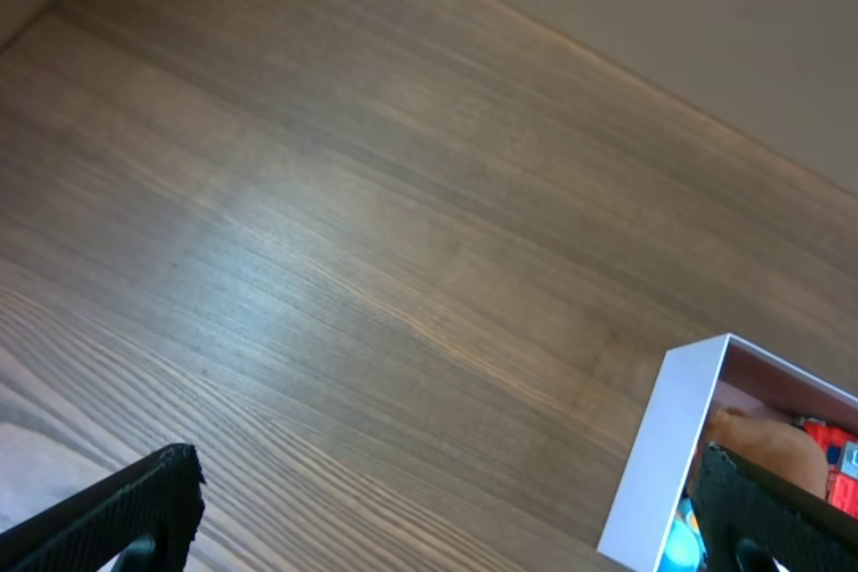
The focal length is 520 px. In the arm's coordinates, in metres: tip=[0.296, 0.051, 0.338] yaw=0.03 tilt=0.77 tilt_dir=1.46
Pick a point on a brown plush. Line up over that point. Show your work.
Brown plush: pixel (769, 442)
Spot straight below the gripper: (392, 451)
Offset right in the image ≈ 0.291 m
Offset up in the image ≈ 0.007 m
Image right, in the arm's axes = (cos(yaw), sin(yaw)) = (cos(0.03), sin(0.03)) = (1.000, 0.030)
Image up, in the arm's axes = (-sin(yaw), cos(yaw)) = (-0.030, 1.000)
Move = offset right × image right + offset up × image up = 0.291 × (1.000, 0.030) + 0.007 × (-0.030, 1.000) = (0.291, 0.016) m
New position = tip + move = (0.296, 0.051) + (0.291, 0.016) = (0.587, 0.067) m
Length of the move = √(0.291² + 0.016²) = 0.291 m
Lined up before moving (within 0.02 m)? 0.291 ≥ 0.02, so no
